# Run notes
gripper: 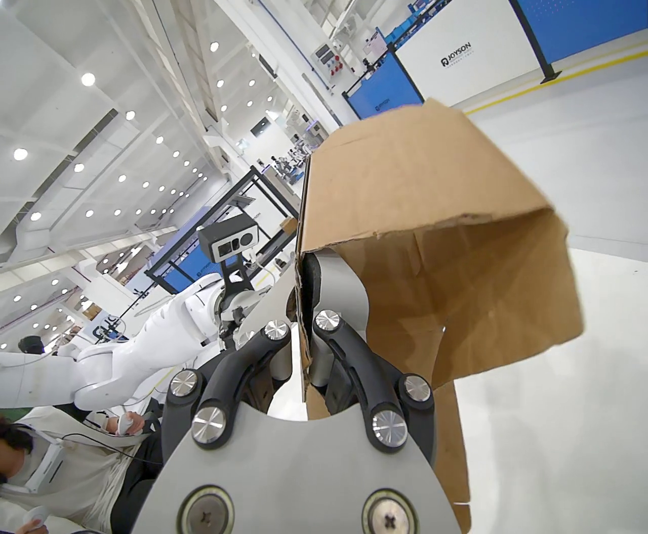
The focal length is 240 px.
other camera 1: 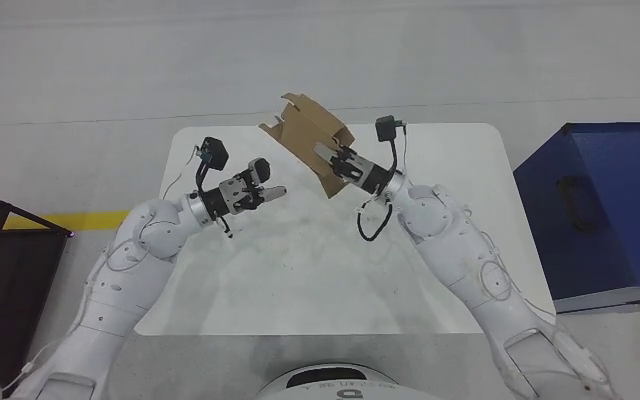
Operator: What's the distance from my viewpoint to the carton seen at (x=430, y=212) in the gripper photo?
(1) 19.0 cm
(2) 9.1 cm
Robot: 2
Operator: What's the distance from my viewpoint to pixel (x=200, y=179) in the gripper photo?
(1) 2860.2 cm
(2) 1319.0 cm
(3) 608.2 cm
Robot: 3
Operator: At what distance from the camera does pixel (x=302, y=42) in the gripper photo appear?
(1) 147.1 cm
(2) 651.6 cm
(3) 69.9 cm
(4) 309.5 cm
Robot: 4
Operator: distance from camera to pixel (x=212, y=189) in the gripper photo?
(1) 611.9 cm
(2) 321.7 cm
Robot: 1
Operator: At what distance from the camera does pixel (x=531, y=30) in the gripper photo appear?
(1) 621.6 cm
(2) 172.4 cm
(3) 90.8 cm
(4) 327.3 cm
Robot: 2
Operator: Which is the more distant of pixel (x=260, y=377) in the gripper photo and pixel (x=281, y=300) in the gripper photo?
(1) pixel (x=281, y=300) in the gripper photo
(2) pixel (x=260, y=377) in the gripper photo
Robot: 1
